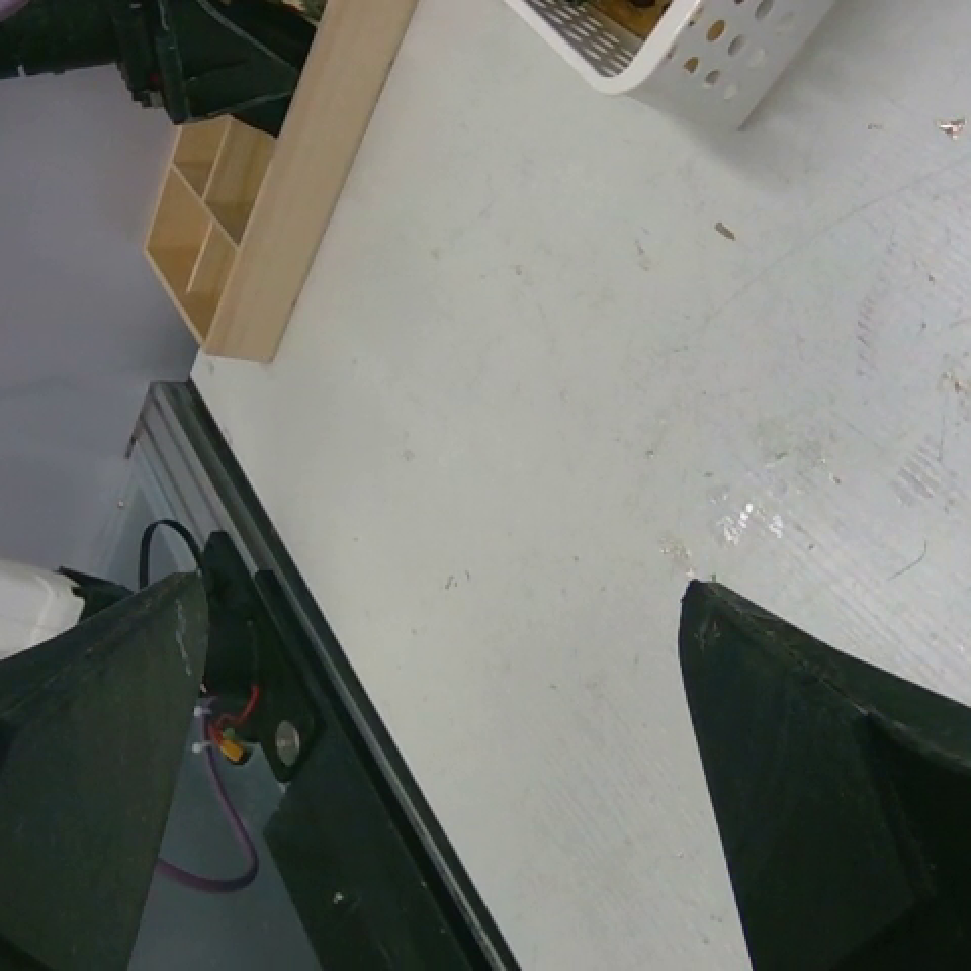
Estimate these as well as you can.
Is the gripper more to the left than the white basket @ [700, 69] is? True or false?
True.
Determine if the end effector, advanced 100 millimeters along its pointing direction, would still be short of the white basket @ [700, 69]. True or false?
True.
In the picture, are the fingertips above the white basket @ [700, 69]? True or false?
False.
